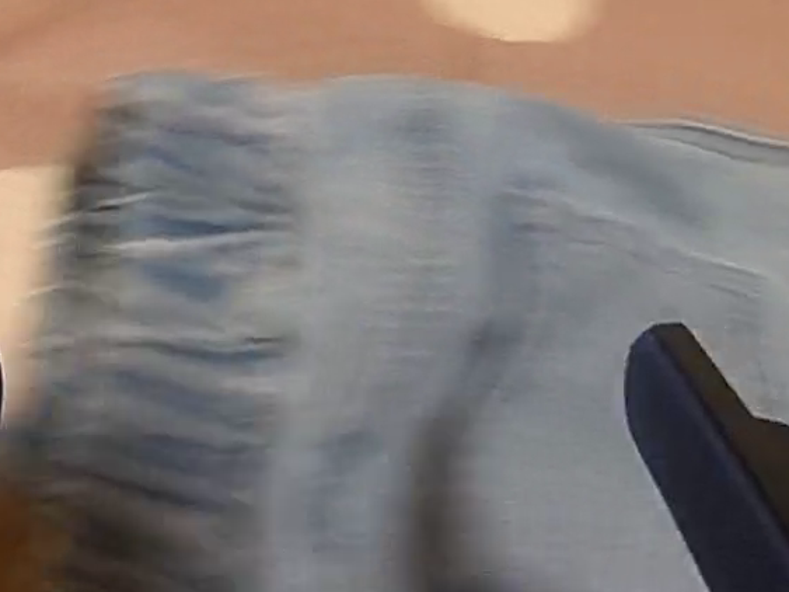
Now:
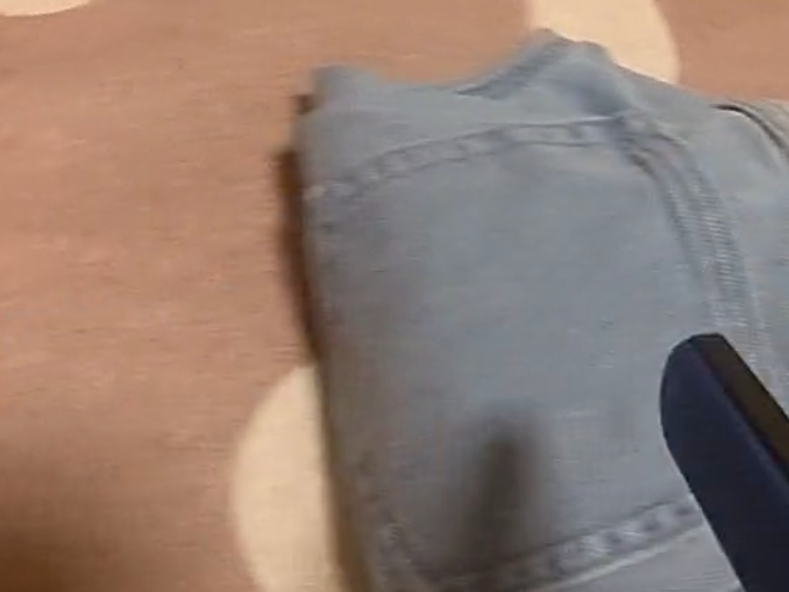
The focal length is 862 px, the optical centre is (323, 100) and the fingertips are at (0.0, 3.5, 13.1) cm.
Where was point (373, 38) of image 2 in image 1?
[760, 103]
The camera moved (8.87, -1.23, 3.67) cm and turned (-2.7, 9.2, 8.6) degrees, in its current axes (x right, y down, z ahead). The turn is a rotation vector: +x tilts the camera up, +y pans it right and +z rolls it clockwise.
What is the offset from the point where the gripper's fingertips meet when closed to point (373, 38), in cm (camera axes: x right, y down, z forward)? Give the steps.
Same point in image 1: (760, 103)
Lens distortion: too large to triangulate
Estimated depth ≈ 25.3 cm
Right of the camera = (x - centre x) * depth / focal length = (373 - 323) * 25.3 / 862 = 1.5 cm
Down from the camera = (y - centre y) * depth / focal length = (38 - 100) * 25.3 / 862 = -1.8 cm
From the fingertips = (right, down, depth) - fingertips = (1.5, -1.8, 25.3) - (0.0, 3.5, 13.1) = (1.5, -5.3, 12.2) cm
Would the fingertips close on that exact spot? no
